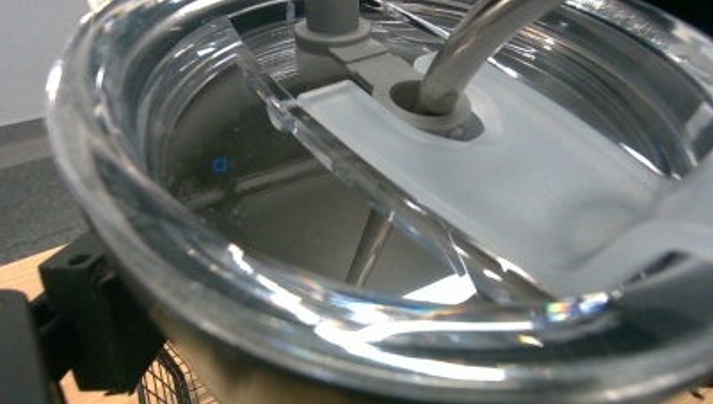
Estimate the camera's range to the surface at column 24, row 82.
129.3 cm
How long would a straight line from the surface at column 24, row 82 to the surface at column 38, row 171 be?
30.3 cm
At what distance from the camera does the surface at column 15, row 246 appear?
108.8 cm
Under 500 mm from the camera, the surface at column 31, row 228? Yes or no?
no
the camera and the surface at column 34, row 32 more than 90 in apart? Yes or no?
no
